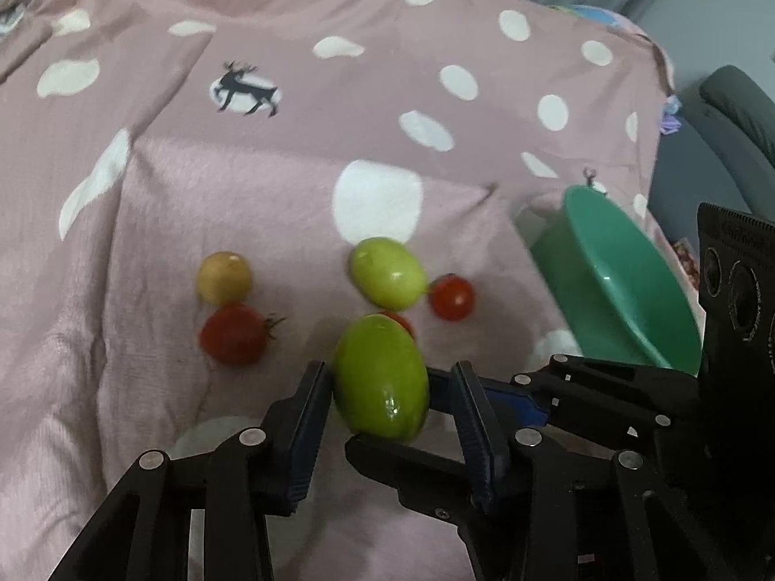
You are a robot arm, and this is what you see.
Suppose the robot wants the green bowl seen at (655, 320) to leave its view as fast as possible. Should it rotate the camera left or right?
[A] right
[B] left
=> B
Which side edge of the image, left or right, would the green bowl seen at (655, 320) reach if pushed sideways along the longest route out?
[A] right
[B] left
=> B
